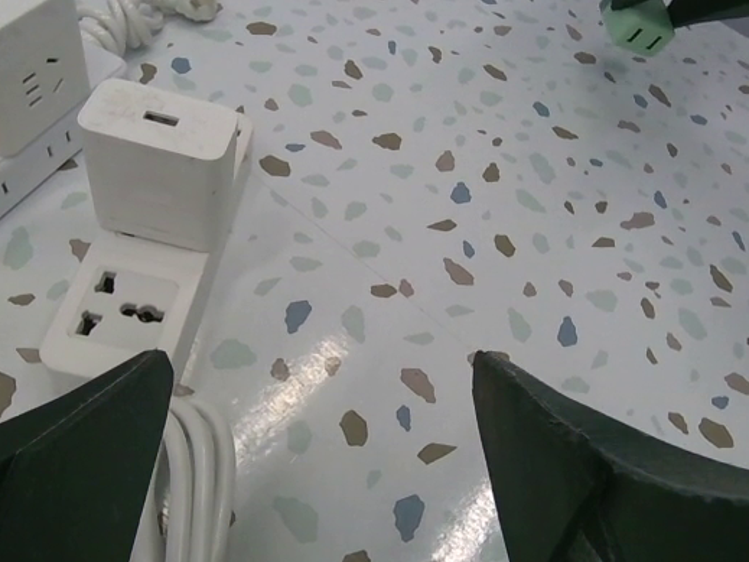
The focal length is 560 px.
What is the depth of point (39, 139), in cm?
26.3
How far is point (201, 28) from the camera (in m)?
0.378
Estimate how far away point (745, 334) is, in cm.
33.1
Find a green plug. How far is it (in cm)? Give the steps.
Position in the image: (641, 28)
Endpoints: (602, 15), (674, 32)
Size in the image = √((674 - 602)² + (32 - 15)²) = 74 px
Physical size ≈ 5.0 cm
Depth = focal length · physical size / size in the image = 560 · 5.0 / 74 = 37.8 cm
